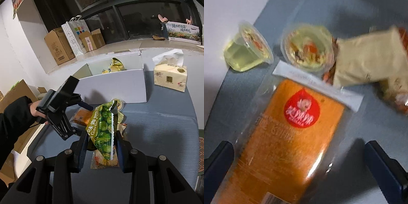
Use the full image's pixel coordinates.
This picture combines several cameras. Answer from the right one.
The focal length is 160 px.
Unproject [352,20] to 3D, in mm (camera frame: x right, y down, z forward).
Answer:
(56, -96, 163)

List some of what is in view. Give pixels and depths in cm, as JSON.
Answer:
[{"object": "orange snack packet", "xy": [287, 155], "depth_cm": 10.4}]

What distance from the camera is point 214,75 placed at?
0.118 meters

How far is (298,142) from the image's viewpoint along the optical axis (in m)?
0.107

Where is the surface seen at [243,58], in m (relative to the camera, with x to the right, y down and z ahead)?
(-0.053, -0.037, 0.123)

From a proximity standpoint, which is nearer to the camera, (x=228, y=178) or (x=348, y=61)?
(x=228, y=178)

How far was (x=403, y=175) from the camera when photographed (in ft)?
0.218

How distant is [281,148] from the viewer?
0.346ft

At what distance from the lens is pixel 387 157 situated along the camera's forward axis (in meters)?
0.086

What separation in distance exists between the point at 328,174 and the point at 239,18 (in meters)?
0.159

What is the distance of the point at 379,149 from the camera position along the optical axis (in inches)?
3.78

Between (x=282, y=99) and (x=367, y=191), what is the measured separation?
0.333 feet

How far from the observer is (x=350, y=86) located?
135 millimetres

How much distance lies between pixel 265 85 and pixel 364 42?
0.092 m

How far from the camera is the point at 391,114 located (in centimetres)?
12.7

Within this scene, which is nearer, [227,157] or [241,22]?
[227,157]

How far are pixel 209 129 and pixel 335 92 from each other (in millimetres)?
115

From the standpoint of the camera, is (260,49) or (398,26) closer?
(260,49)
